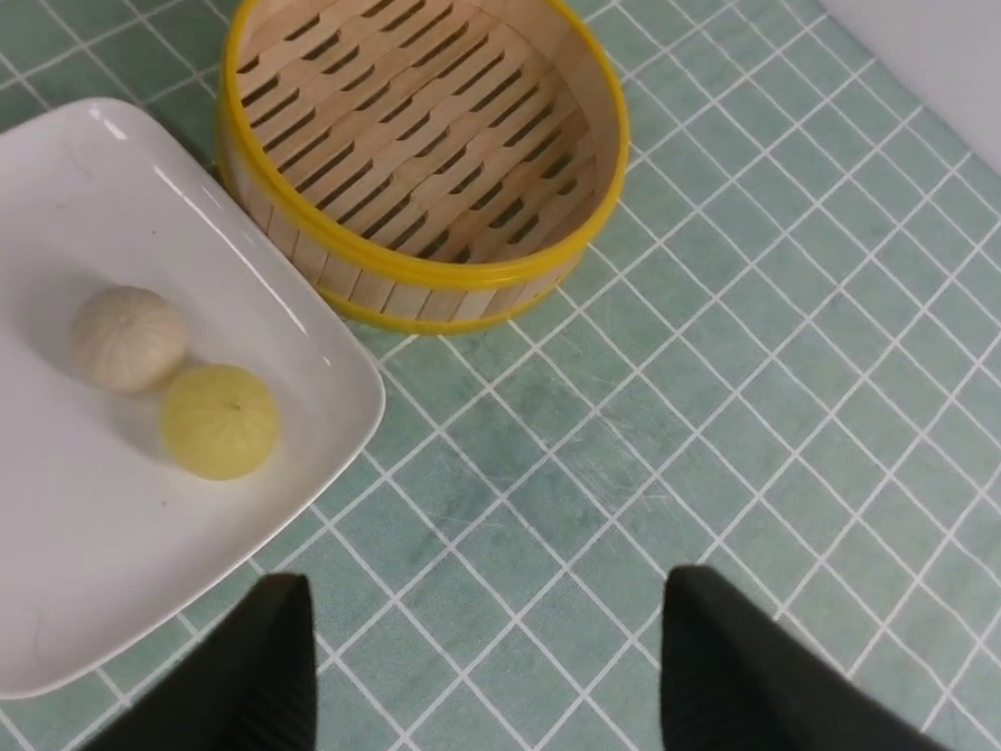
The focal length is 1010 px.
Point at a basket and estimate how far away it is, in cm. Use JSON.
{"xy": [421, 132], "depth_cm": 58.2}
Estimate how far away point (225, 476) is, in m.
0.470
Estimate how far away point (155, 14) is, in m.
0.600
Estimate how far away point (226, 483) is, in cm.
48.8
